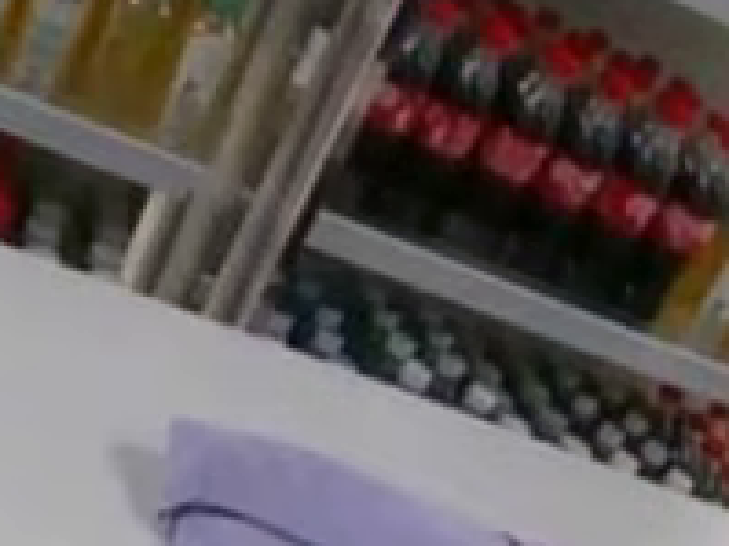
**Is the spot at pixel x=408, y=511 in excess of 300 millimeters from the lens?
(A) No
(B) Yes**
(B)

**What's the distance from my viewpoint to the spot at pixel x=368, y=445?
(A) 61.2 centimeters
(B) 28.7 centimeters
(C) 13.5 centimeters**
(A)

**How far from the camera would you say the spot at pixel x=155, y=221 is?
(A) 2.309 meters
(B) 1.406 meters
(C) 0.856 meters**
(B)

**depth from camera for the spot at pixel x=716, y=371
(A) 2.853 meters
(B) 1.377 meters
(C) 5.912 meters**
(B)

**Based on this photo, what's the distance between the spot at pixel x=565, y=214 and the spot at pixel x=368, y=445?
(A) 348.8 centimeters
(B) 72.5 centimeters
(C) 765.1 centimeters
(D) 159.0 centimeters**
(B)

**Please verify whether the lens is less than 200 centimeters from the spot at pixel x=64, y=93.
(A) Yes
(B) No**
(A)

